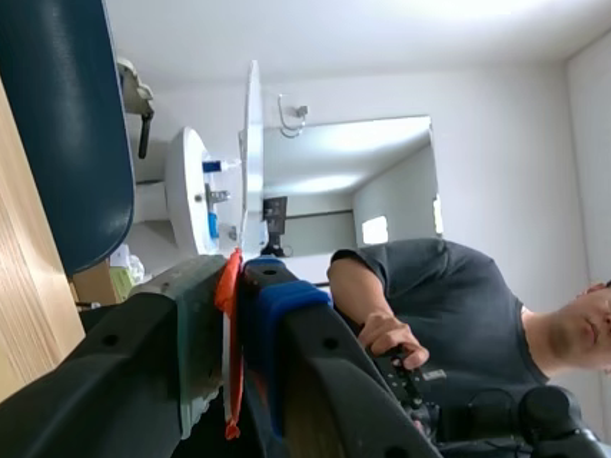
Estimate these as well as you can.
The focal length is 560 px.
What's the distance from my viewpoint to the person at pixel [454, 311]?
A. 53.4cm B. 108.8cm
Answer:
B
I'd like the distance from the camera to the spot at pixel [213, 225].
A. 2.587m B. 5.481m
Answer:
A
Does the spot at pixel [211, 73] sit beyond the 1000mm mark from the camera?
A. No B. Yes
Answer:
B
